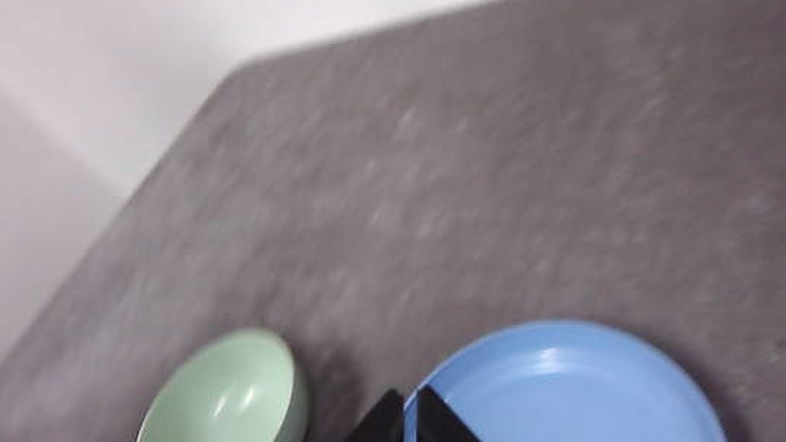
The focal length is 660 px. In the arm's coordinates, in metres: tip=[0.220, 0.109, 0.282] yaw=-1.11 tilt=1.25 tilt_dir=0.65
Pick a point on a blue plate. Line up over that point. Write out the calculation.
Blue plate: at (602, 426)
Spot straight below the gripper: below the picture
Error right in the picture: about -0.013 m
Error up in the picture: about 0.144 m
Picture right, in the arm's axes = (cos(yaw), sin(yaw)) = (cos(-1.11), sin(-1.11)) = (0.445, -0.896)
Picture up, in the arm's axes = (-sin(yaw), cos(yaw)) = (0.896, 0.445)
Move = error right * picture right + error up * picture up = -0.013 * (0.445, -0.896) + 0.144 * (0.896, 0.445) = (0.123, 0.076) m
Goal = tip + move = (0.220, 0.109) + (0.123, 0.076) = (0.343, 0.185) m
Length of the move = sqrt(0.123^2 + 0.076^2) = 0.145 m
Lined up to begin with (within 0.02 m)? 0.145 >= 0.02, so no
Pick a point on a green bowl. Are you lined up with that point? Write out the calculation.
Green bowl: at (221, 433)
Spot straight below the gripper: below the picture
Error right in the picture: about -0.304 m
Error up in the picture: about 0.221 m
Picture right, in the arm's axes = (cos(yaw), sin(yaw)) = (cos(-1.11), sin(-1.11)) = (0.445, -0.896)
Picture up, in the arm's axes = (-sin(yaw), cos(yaw)) = (0.896, 0.445)
Move = error right * picture right + error up * picture up = -0.304 * (0.445, -0.896) + 0.221 * (0.896, 0.445) = (0.063, 0.371) m
Goal = tip + move = (0.220, 0.109) + (0.063, 0.371) = (0.283, 0.480) m
Length of the move = sqrt(0.063^2 + 0.371^2) = 0.376 m
Lined up (within 0.02 m)? 0.376 >= 0.02, so no
